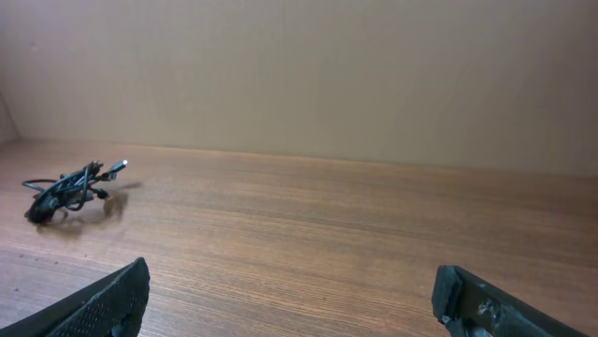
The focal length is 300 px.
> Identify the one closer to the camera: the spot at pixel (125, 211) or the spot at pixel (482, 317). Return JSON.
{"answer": "spot at pixel (482, 317)"}
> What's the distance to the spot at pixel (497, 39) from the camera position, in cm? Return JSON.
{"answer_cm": 48.6}
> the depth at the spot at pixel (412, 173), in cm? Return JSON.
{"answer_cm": 56.7}
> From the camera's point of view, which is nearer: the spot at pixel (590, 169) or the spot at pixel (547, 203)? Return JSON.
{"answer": "spot at pixel (547, 203)"}
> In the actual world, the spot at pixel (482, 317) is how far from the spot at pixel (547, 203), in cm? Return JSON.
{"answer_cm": 51.1}
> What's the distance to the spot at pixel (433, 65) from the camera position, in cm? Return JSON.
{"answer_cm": 52.6}
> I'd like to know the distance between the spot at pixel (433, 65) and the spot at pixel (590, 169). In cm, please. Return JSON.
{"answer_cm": 33.4}
